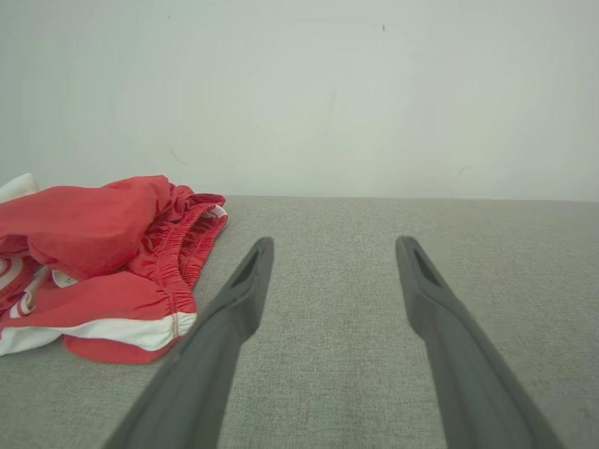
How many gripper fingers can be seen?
Two gripper fingers can be seen.
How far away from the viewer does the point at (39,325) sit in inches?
8.3 inches.
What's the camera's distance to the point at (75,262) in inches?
9.2 inches.
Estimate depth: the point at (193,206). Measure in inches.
14.8 inches.
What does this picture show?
It shows a robot gripper's open fingers over a grey surface with bunched-up red and white cloth on the left.
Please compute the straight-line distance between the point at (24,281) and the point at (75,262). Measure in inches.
3.9 inches.
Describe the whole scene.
A crumpled pile of red and white fabric lies on the left side of a flat grey surface, with a plain pale wall behind it. Two dark gripper fingers reach in from the bottom of the view. The rest of the surface is bare.
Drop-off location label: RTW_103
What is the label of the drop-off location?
RTW_103
